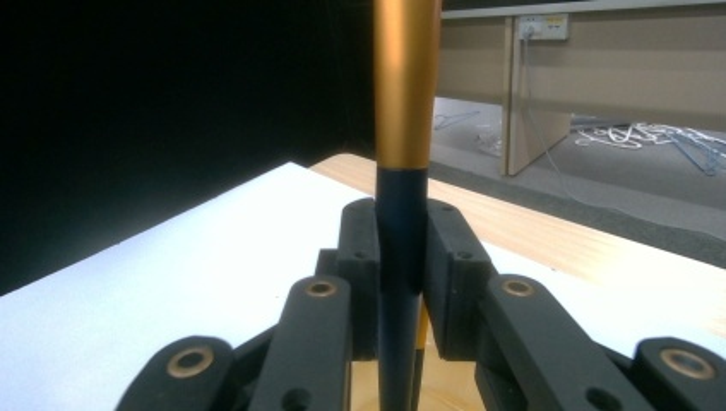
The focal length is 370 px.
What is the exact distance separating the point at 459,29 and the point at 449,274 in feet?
5.688

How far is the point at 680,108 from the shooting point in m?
1.173

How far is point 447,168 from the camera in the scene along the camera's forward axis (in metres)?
1.913

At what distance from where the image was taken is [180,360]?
0.189 ft

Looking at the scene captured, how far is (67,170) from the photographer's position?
525 mm

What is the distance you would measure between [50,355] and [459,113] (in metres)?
2.504

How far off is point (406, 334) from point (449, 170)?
1862 mm

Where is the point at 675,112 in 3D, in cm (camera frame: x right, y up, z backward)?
(100.9, 30.5, -118.5)

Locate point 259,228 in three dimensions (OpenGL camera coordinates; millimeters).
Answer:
(-113, -24, -412)

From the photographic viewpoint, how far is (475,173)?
1820mm

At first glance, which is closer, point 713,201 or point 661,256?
point 661,256

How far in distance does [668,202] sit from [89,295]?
1.780 meters

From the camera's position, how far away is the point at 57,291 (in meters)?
0.367

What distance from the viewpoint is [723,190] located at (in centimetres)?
141.8

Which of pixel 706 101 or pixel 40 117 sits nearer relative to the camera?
pixel 40 117

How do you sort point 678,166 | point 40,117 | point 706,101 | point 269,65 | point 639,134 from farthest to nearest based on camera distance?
point 639,134 → point 678,166 → point 706,101 → point 269,65 → point 40,117

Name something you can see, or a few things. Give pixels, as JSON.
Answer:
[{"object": "spoon", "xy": [406, 172]}]

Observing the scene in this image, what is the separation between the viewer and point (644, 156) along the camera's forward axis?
1.702m
